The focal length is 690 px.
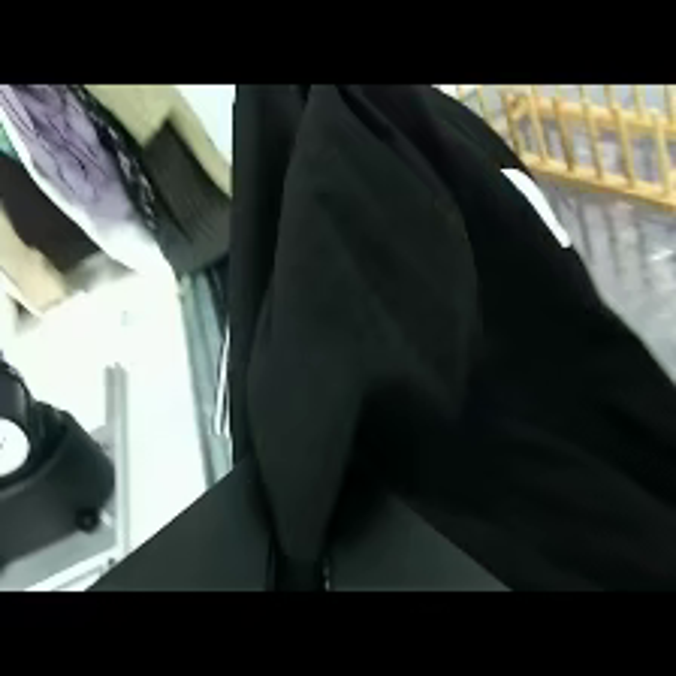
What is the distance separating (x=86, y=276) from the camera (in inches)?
44.87

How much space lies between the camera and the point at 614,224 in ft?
2.255

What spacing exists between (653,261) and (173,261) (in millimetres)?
646

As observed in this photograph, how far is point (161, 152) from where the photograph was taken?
3.242 feet

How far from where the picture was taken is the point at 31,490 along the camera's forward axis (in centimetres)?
59.7

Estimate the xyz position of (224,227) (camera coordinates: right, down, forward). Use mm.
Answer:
(-103, -221, 1038)

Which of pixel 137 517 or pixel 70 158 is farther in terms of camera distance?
pixel 70 158

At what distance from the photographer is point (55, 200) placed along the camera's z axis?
919 millimetres

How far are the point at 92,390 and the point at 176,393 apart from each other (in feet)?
0.474

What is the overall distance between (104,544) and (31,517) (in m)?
0.068

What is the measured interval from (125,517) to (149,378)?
22.8cm

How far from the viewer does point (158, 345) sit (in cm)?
87.6

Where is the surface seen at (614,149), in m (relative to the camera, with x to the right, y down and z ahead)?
(0.359, -0.253, 0.780)

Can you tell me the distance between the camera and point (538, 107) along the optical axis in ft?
2.980

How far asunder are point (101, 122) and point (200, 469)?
54.9cm

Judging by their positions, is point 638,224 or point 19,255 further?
point 19,255

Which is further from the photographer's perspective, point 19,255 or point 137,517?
point 19,255

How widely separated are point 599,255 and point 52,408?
533 millimetres

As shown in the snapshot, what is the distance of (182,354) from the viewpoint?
32.81 inches

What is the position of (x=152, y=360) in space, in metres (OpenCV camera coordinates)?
(-0.174, -0.017, 0.853)

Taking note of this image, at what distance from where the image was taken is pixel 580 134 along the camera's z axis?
2.717ft
